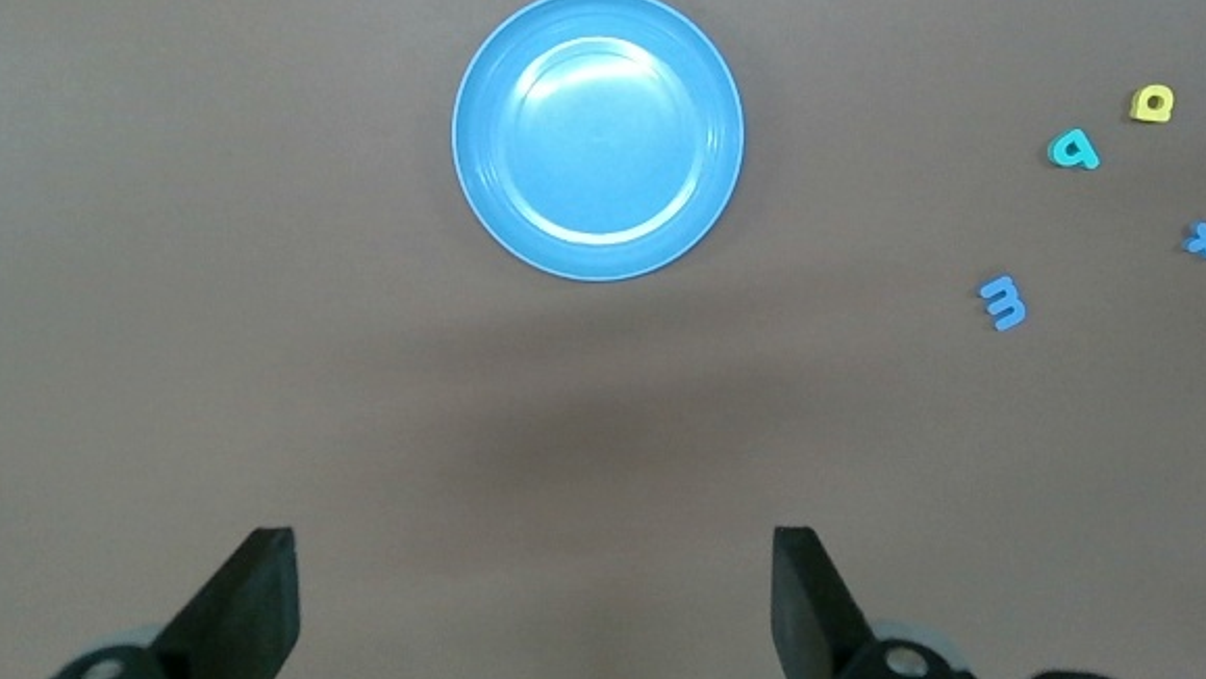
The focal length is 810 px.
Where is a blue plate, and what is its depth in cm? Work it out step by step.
Location: (596, 121)
Edge pixels: (453, 134), (742, 134)
Apparent size = 742 - 453 = 289 px
Real size ≈ 19.7 cm
Depth = focal length * real size / apparent size = 810 * 19.7 / 289 = 55.2 cm
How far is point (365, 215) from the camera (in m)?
0.58
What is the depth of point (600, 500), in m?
0.61
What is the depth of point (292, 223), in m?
0.58
